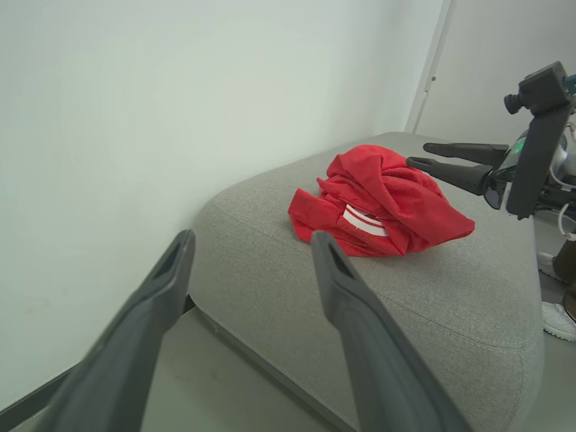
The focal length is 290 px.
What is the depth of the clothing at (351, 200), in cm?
36.2
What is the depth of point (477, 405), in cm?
31.8
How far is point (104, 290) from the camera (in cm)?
51.2
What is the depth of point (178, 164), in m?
0.53
